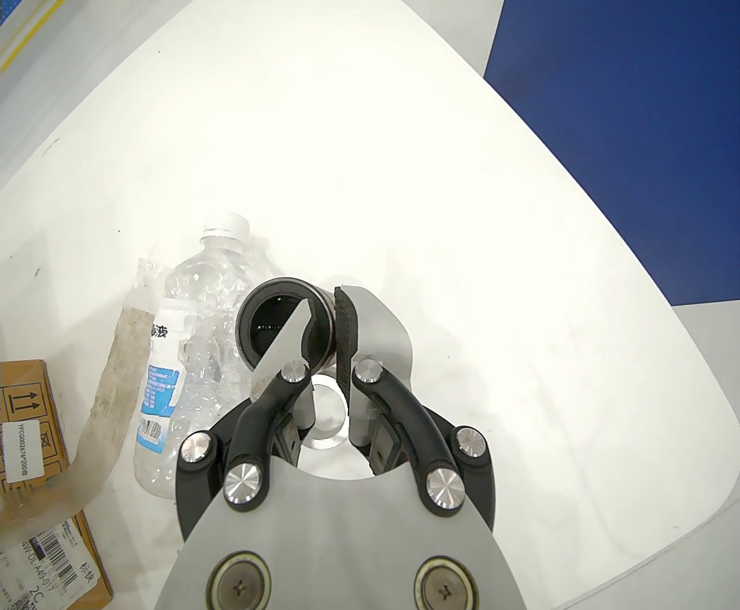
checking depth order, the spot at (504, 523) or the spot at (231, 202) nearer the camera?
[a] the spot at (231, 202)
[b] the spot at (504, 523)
b
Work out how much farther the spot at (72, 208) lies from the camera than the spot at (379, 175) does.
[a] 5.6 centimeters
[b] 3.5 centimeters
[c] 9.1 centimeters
a
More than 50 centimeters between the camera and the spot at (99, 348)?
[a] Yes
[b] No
b
